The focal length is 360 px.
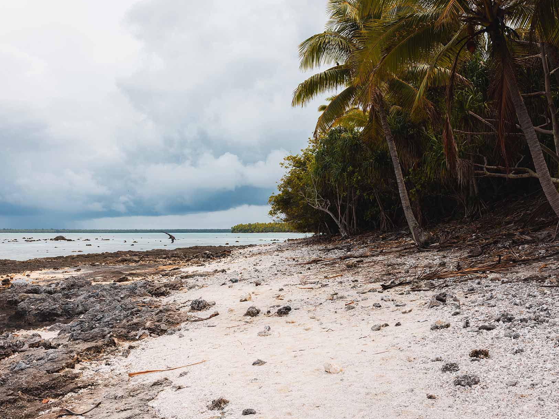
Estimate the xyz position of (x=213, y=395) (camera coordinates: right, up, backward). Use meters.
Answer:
(-0.67, -1.88, -3.63)

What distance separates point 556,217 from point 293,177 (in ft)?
60.2

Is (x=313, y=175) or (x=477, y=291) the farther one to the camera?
(x=313, y=175)

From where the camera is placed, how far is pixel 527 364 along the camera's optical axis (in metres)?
3.28

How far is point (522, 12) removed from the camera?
25.5 ft

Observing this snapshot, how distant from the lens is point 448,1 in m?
7.62

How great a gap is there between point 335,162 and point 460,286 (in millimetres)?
13730

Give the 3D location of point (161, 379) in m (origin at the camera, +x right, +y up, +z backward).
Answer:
(-1.37, -1.97, -4.17)

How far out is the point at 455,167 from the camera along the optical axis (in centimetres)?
1038

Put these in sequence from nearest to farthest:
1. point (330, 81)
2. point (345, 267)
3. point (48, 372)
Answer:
point (48, 372) → point (345, 267) → point (330, 81)

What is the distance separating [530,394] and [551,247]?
6.42 meters

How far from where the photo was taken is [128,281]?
45.7 ft

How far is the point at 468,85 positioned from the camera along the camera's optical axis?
463 inches

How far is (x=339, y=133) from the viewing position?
20898 millimetres

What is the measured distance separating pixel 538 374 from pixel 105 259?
25952 millimetres

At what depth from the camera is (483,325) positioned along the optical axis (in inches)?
165

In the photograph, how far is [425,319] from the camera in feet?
16.2

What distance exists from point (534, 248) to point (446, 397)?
22.6ft

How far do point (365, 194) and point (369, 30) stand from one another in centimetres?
1252

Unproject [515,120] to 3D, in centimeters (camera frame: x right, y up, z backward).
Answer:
(707, 268, -1063)

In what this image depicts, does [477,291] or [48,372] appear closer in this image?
[48,372]

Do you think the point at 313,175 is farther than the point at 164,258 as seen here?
No

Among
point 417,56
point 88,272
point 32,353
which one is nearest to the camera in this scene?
point 32,353
